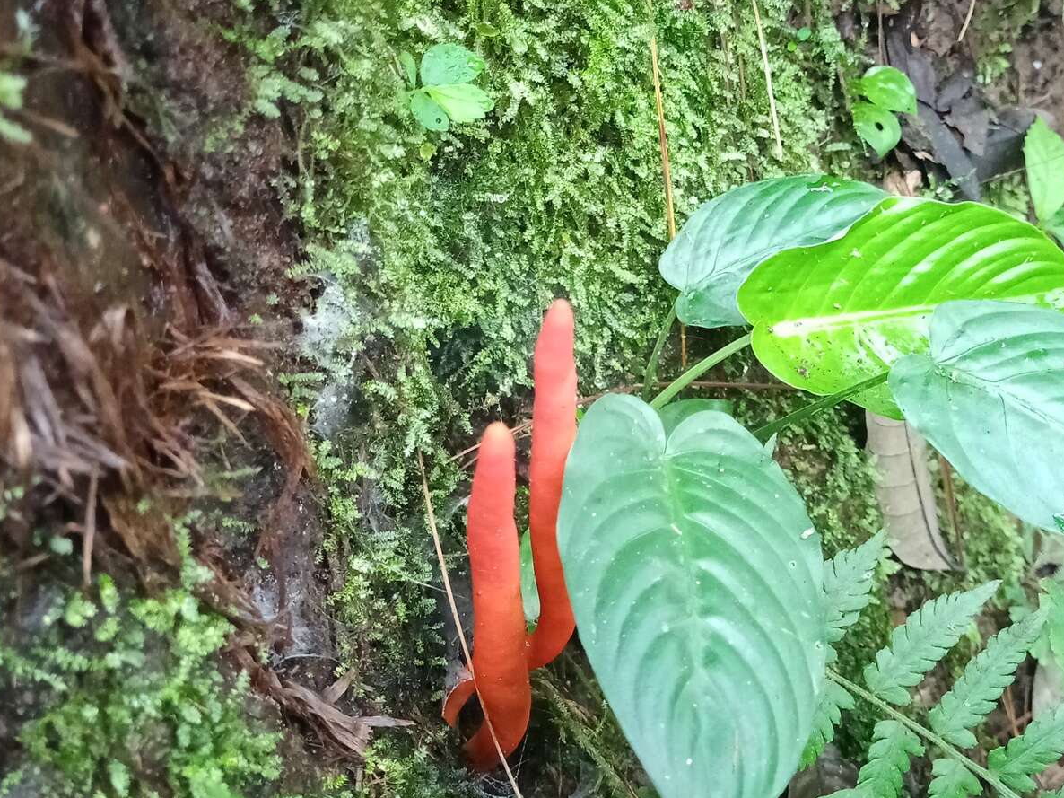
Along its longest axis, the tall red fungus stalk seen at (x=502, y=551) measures 4 in.
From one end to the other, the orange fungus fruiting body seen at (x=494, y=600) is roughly 3 in.
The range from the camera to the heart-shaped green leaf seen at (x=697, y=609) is 10 in.
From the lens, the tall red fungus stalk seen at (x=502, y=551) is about 11 in away.
